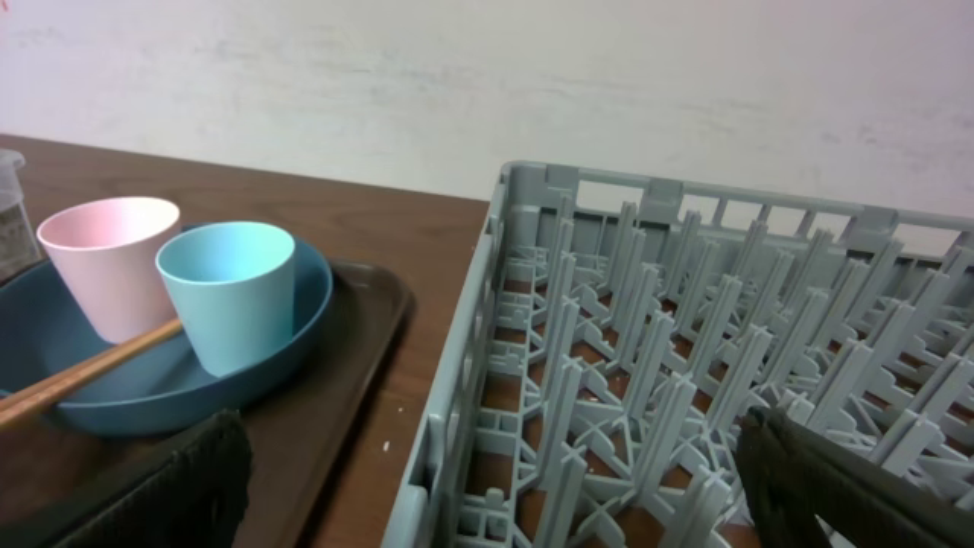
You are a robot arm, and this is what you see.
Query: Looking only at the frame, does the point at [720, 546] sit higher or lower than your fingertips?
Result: lower
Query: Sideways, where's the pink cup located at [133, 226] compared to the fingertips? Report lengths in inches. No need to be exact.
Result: left 10 in
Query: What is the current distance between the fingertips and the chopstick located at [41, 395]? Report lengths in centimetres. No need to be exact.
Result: ~25 cm
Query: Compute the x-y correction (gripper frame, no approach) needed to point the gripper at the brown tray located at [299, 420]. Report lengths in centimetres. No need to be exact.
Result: left 11 cm; down 14 cm
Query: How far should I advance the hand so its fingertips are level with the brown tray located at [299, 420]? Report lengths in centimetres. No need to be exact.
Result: ~16 cm
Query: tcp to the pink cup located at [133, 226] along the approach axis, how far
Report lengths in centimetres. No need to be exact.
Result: ~25 cm
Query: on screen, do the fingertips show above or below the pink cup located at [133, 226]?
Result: below
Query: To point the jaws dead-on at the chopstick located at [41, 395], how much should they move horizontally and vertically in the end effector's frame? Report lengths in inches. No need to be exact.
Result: left 8 in; down 3 in
